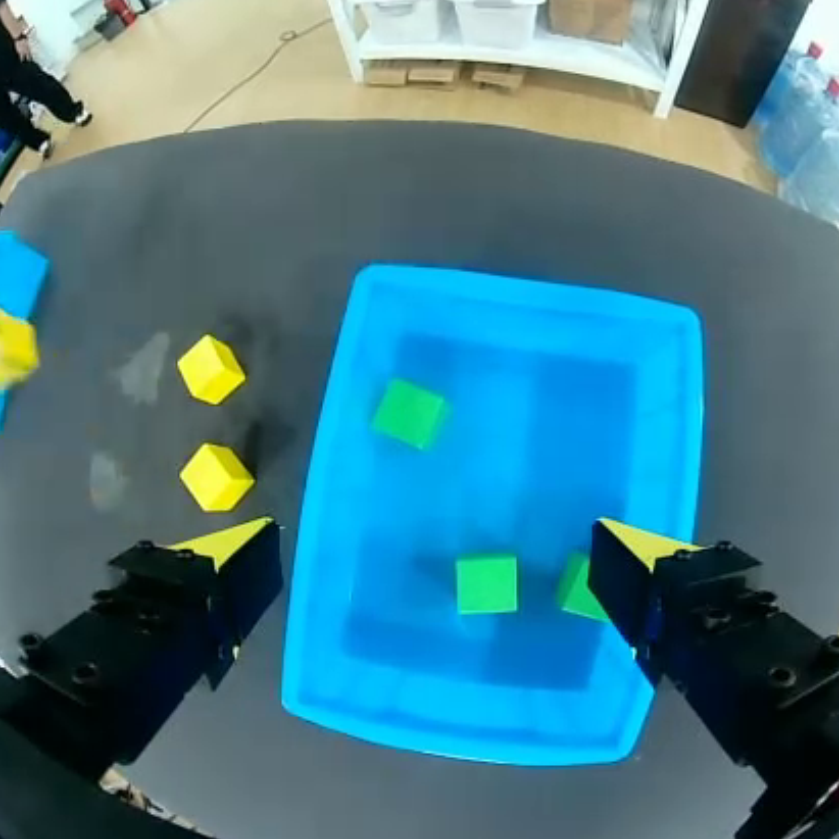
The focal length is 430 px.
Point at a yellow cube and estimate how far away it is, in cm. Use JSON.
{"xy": [213, 370], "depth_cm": 24.3}
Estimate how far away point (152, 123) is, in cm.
140.7
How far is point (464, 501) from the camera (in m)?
0.237
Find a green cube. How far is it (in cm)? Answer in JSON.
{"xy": [411, 411], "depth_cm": 22.1}
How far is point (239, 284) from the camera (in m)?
0.291
